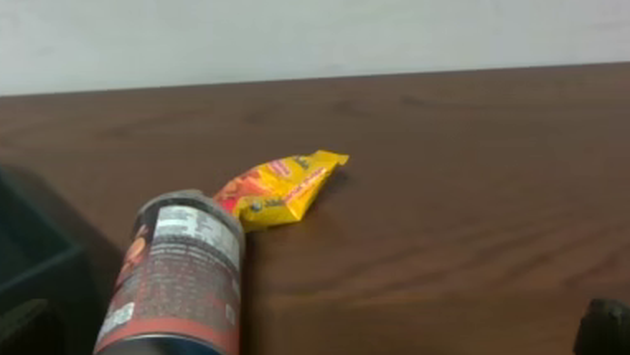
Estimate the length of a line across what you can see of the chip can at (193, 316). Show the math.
Physical size ~ 5.9 cm
Endpoints: (114, 295), (238, 328)
Size in the image = sqrt((238 - 114)**2 + (328 - 295)**2) = 128 px
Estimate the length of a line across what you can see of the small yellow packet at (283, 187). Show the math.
Physical size ~ 4.7 cm
Endpoints: (277, 161), (292, 222)
Size in the image = sqrt((292 - 277)**2 + (222 - 161)**2) = 63 px
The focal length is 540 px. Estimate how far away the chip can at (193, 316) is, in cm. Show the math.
Distance = focal length * physical size / size in the image = 540 * 5.9 / 128 = 24.9 cm
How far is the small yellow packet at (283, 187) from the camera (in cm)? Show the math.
Distance = focal length * physical size / size in the image = 540 * 4.7 / 63 = 40.3 cm
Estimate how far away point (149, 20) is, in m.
0.561
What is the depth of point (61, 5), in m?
0.546
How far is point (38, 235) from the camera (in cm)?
30.6
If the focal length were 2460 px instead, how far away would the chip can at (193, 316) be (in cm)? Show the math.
Distance = focal length * physical size / size in the image = 2460 * 5.9 / 128 = 113.4 cm
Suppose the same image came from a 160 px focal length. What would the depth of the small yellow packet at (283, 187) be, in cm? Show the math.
Distance = focal length * physical size / size in the image = 160 * 4.7 / 63 = 11.9 cm
